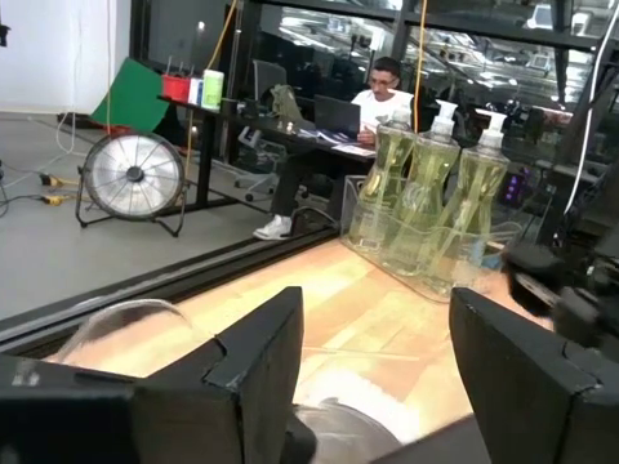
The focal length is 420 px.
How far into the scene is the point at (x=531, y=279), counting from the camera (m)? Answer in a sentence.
The camera is 0.313 m from the point at (x=531, y=279).
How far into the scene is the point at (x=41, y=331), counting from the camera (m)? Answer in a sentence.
The camera is 0.336 m from the point at (x=41, y=331).
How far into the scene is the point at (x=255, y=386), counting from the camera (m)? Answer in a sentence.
The camera is 0.068 m from the point at (x=255, y=386).
